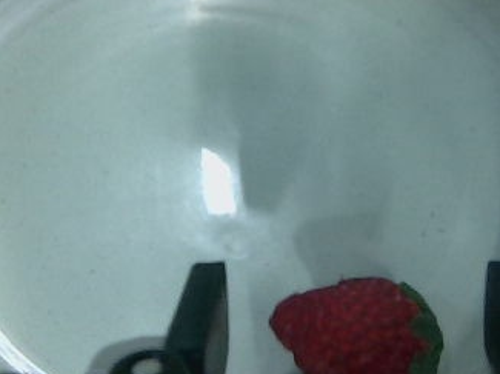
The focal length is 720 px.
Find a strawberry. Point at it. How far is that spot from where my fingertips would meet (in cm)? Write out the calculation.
Where the fingertips would meet: pixel (358, 305), depth ≈ 15.9 cm
Strawberry: pixel (363, 340), depth ≈ 16.6 cm
Ahead = object depth − fingertip depth = 16.6 − 15.9 = 0.7 cm
Right of the fingertips ≈ 0.2 cm
Down from the fingertips ≈ 1.0 cm
Total distance = √(ahead² + right² + down²) = √(0.7² + 0.2² + 1.0²) = 1.2 cm
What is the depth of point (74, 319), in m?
0.189
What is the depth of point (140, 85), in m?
0.158
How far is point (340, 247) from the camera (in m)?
0.174
